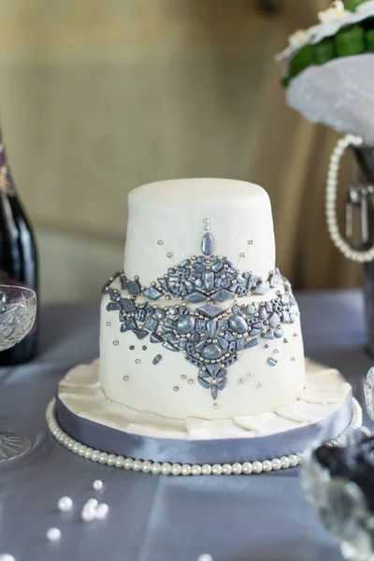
The photo places point x=366, y=205 at a depth of 1.378 m.
In the depth comparison of point x=346, y=49 and the round cake stand, the closer one is the round cake stand.
From the lens, the two-tier wedding cake at x=200, y=344 is about 1.100 m away.
The depth of the silver beaded cake decoration at x=207, y=320 is 1.102 m.
Looking through the camera, the cake top tier at x=194, y=218 is about 1.098 m away.
In camera coordinates, point x=201, y=473 has a depth of 1.075 m.
